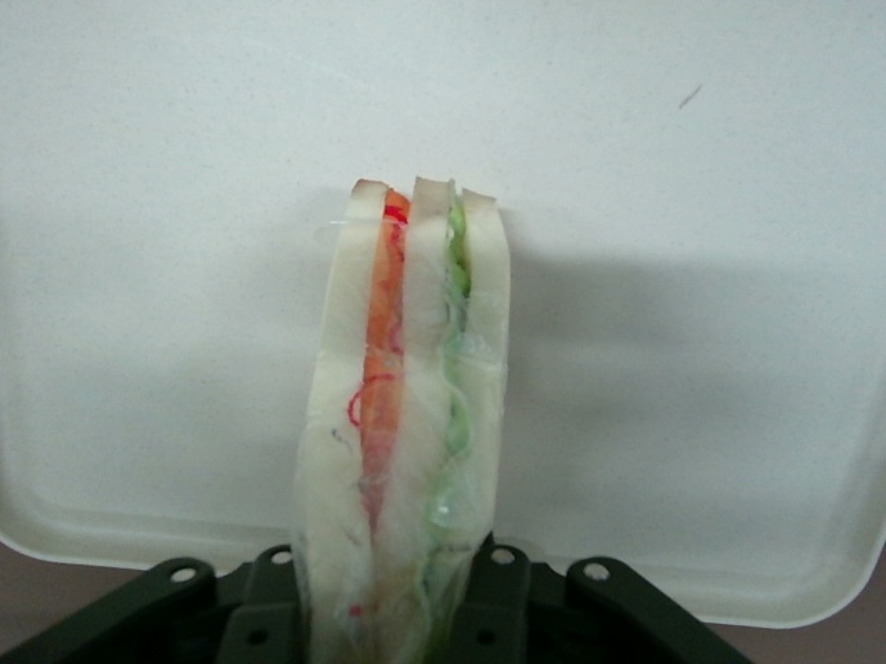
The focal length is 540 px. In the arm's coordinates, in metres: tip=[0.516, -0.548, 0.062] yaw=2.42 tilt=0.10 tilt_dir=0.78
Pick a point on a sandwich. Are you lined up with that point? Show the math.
Sandwich: at (404, 415)
Going straight down, the gripper lands at: (416, 432)
Offset right in the picture ~ 0.004 m
Offset up in the picture ~ 0.046 m
Picture right, in the arm's axes = (cos(yaw), sin(yaw)) = (cos(2.42), sin(2.42)) = (-0.751, 0.661)
Picture up, in the arm's axes = (-sin(yaw), cos(yaw)) = (-0.661, -0.751)
Move = offset right * picture right + offset up * picture up = 0.004 * (-0.751, 0.661) + 0.046 * (-0.661, -0.751) = (-0.033, -0.032) m
Target = tip + move = (0.516, -0.548) + (-0.033, -0.032) = (0.483, -0.580) m
Length of the move = sqrt((-0.033)**2 + (-0.032)**2) = 0.046 m
Lined up (within 0.02 m)? 0.046 >= 0.02, so no
